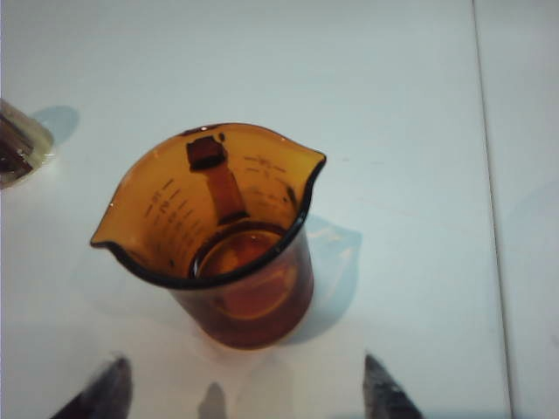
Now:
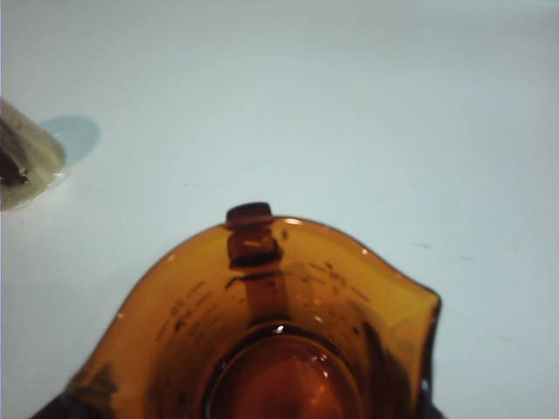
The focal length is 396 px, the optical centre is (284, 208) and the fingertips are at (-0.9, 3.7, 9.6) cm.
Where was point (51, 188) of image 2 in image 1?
[44, 165]
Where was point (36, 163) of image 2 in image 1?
[29, 145]
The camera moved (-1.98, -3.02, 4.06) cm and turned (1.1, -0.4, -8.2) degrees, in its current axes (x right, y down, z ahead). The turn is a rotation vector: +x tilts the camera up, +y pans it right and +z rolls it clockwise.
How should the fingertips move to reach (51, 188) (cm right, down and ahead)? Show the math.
In image 1: (44, 165)
Lens distortion: small
With the camera's turn undone = (44, 165) rotated by (-1.1, 0.4, 8.2) degrees = (56, 139)
Shift in y = 139 - 188 = -49 px
Pixels from centre = 139 - 208 = -69 px
Depth = (focal length * move down - pixels from centre * move ahead) / shift = (396 * (-3.02) - (-69) * 4.06) / (-49) = (-1195.92 - (-280.14)) / (-49) = -915.78 / (-49) = 18.7 cm
Right of the camera = (x - centre x) * depth / focal length = (51 - 284) * 18.7 / 396 = -11.0 cm
Down from the camera = (y - centre y) * depth / focal length = (188 - 208) * 18.7 / 396 = -0.9 cm
From the fingertips = (right, down, depth) - fingertips = (-11.0, -0.9, 18.7) - (-0.9, 3.7, 9.6) = (-10.1, -4.6, 9.1) cm
Is that point where the fingertips would close? no
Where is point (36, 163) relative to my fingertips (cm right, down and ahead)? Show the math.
In image 1: (29, 145)
Lens distortion: small
With the camera's turn undone = (29, 145) rotated by (-1.1, 0.4, 8.2) degrees = (45, 118)
Shift in y = 118 - 163 = -45 px
Pixels from centre = 118 - 208 = -90 px
Depth = (focal length * move down - pixels from centre * move ahead) / shift = (396 * (-3.02) - (-90) * 4.06) / (-45) = (-1195.92 - (-365.4)) / (-45) = -830.52 / (-45) = 18.5 cm
Right of the camera = (x - centre x) * depth / focal length = (36 - 284) * 18.5 / 396 = -11.6 cm
Down from the camera = (y - centre y) * depth / focal length = (163 - 208) * 18.5 / 396 = -2.1 cm
From the fingertips = (right, down, depth) - fingertips = (-11.6, -2.1, 18.5) - (-0.9, 3.7, 9.6) = (-10.7, -5.8, 8.9) cm
Is that point where the fingertips would close? no
